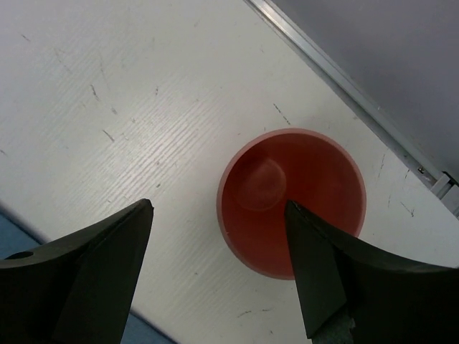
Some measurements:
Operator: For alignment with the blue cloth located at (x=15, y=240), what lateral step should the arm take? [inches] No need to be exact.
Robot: left 8
